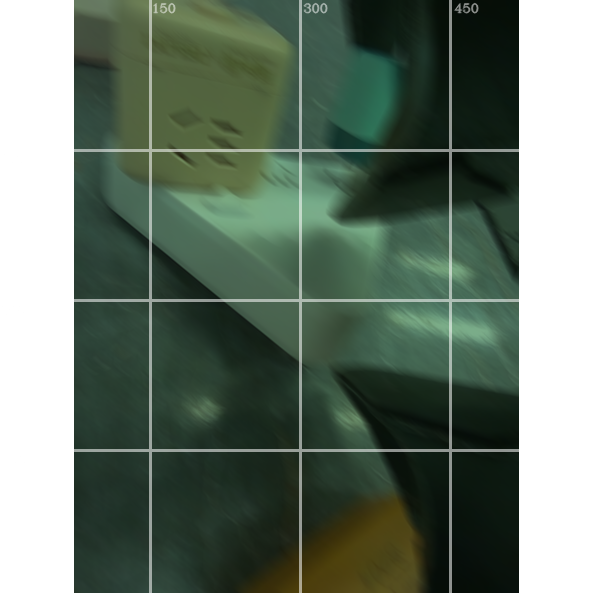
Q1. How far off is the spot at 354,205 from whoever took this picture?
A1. Estimated at 12.0 cm.

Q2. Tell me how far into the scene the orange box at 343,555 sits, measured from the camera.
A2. 9.9 cm or so.

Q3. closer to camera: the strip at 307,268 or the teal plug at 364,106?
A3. The strip is the nearer one.

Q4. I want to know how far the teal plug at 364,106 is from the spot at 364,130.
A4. About 1.0 cm.

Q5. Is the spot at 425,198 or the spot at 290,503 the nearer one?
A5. Going with the spot at 425,198.

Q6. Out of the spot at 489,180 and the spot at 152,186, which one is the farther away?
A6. The spot at 152,186 is farther.

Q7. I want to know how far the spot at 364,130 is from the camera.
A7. Looks like 16.0 cm.

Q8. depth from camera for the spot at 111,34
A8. 22.4 cm or so.

